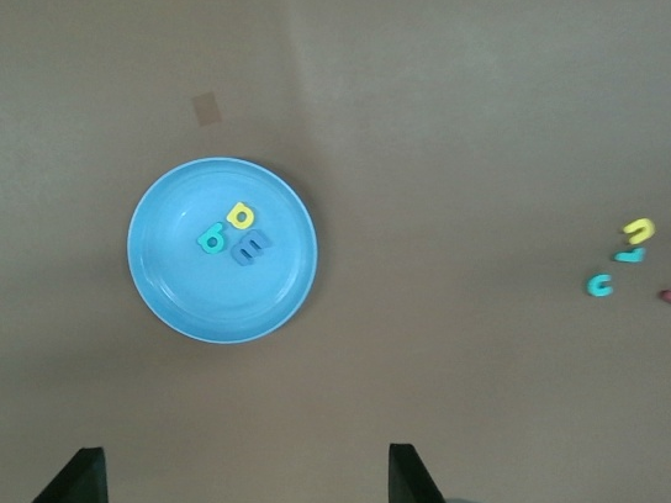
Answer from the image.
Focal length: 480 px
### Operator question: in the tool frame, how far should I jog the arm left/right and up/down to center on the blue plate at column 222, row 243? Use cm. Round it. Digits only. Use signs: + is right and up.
[-5, 6]

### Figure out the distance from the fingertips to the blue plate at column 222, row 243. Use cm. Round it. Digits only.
36

